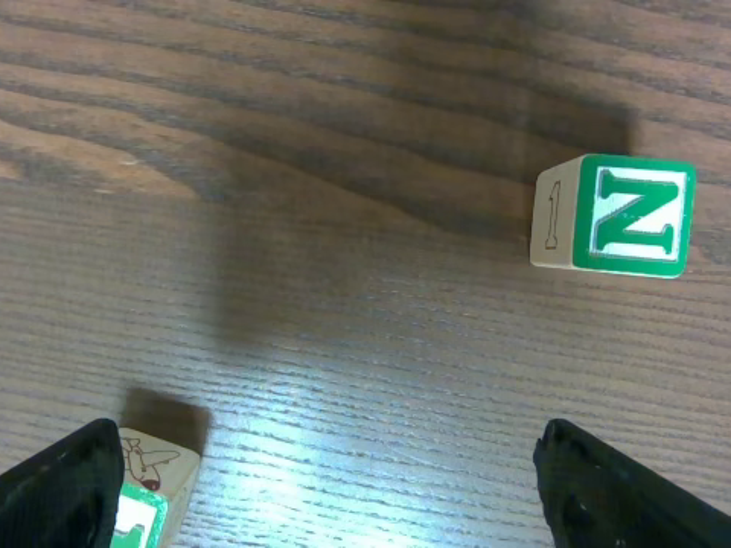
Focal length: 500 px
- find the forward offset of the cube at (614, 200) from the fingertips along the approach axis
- 49mm
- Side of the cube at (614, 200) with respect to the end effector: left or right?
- right
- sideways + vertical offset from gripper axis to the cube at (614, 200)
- 74mm right / 35mm up
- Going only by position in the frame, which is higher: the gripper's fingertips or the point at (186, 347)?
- the point at (186, 347)
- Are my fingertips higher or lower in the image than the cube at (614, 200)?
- lower
